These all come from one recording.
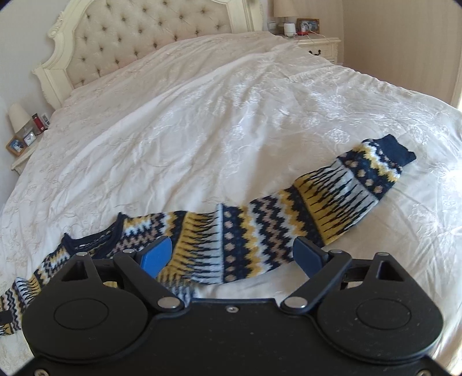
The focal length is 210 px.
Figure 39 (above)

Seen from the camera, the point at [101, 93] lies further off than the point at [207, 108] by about 14 inches.
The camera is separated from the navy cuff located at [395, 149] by 11 inches.
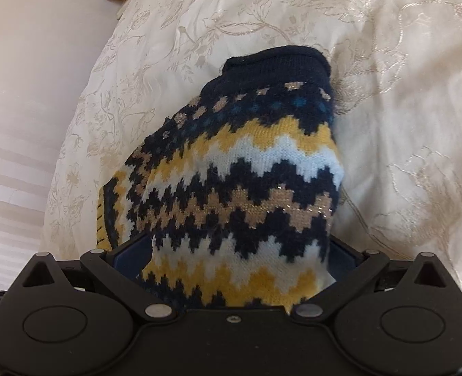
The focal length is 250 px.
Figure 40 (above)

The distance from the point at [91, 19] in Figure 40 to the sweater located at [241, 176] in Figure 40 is 65 inches.
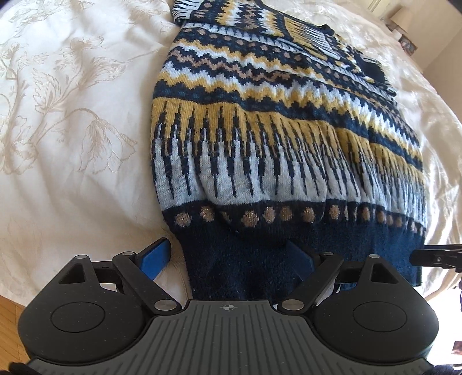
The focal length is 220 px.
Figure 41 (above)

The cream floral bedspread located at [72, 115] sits 5 inches from the camera.
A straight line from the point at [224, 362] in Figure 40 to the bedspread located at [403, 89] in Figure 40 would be 6 inches long.
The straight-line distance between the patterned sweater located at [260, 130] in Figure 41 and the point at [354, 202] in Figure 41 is 4 inches.
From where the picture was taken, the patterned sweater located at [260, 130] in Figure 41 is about 6 inches away.
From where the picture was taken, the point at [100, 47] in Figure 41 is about 7 inches away.
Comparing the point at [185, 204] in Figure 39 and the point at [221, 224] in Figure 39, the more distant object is the point at [185, 204] in Figure 39.
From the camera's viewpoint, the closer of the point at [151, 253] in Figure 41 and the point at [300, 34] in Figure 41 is the point at [151, 253] in Figure 41.
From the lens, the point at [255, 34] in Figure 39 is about 46 inches away.
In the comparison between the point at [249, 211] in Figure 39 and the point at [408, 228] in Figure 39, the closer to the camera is the point at [408, 228] in Figure 39.
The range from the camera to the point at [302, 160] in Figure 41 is 6 inches.
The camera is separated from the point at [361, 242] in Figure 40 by 5 inches.
